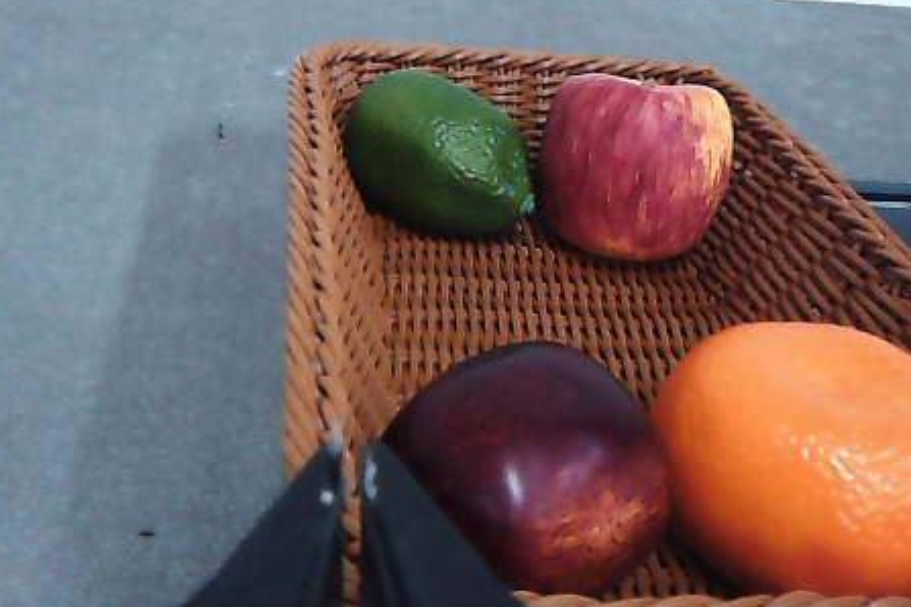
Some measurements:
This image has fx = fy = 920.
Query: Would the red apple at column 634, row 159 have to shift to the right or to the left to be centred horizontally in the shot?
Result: Left
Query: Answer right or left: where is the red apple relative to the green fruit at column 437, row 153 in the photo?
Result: Right
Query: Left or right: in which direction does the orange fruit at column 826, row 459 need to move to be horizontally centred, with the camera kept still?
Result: Left
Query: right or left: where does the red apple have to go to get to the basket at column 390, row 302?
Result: Left
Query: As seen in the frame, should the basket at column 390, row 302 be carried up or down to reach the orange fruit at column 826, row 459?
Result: Down
